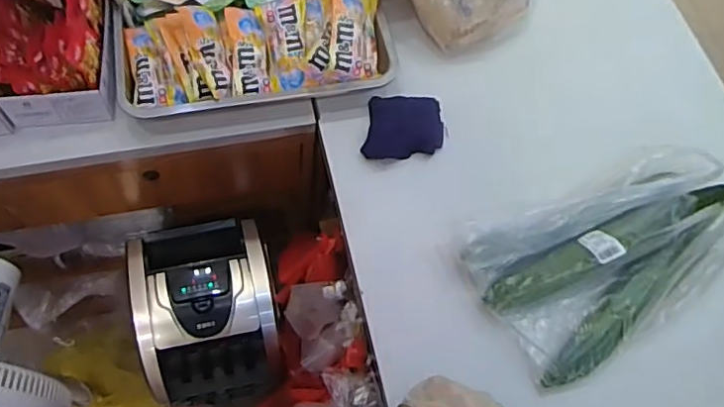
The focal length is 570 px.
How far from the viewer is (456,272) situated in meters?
0.751

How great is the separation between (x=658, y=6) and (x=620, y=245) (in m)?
0.468

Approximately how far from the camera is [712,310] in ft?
2.373

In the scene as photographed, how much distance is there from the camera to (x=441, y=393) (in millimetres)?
639

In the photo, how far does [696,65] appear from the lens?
0.925m

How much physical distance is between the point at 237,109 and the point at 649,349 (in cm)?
60.1

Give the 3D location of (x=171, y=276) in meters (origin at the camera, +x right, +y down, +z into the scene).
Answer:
(-0.327, 0.126, 0.933)

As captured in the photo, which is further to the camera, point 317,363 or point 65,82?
point 317,363

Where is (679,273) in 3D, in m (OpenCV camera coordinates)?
(0.368, 0.084, 0.721)

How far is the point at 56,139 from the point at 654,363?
82.6 centimetres

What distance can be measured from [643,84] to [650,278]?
0.348 metres

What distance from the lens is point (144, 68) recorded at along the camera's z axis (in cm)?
76.7

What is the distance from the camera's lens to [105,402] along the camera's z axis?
133.2 centimetres

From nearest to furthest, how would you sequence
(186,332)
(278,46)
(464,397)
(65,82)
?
(464,397)
(65,82)
(278,46)
(186,332)

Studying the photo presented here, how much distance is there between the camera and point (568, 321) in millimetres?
707

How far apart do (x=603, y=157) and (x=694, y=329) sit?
0.950ft

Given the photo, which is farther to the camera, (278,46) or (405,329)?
(278,46)

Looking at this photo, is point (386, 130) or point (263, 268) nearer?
point (386, 130)

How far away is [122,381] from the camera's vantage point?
4.439 feet

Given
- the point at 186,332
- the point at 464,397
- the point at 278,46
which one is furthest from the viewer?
the point at 186,332

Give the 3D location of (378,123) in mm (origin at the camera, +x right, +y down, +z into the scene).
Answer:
(20, -112, 808)

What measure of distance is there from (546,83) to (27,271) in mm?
1235

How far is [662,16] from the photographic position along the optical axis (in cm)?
95.5
